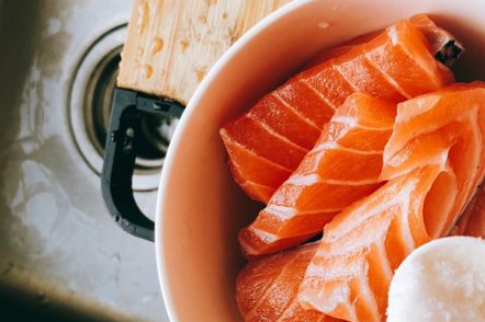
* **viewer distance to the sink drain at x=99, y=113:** 56.5 centimeters
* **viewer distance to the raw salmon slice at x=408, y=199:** 30.5 centimeters
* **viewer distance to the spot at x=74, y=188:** 57.1 centimeters
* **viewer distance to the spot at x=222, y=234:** 34.5 centimeters
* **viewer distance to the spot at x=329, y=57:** 33.3 centimeters
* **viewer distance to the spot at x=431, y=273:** 28.0 centimeters
